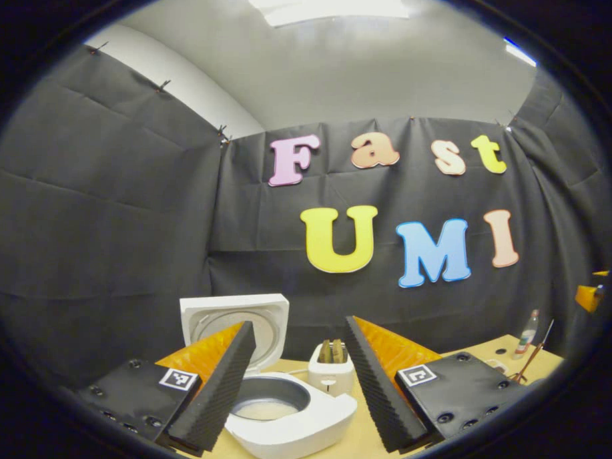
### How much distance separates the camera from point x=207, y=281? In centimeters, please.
104.4 cm

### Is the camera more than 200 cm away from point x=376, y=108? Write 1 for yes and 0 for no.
1

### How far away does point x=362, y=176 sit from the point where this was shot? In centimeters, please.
99.1 cm

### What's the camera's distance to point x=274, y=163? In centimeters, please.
116.3 cm

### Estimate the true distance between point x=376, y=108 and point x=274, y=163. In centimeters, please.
241.7 cm

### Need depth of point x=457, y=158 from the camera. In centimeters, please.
87.5 cm

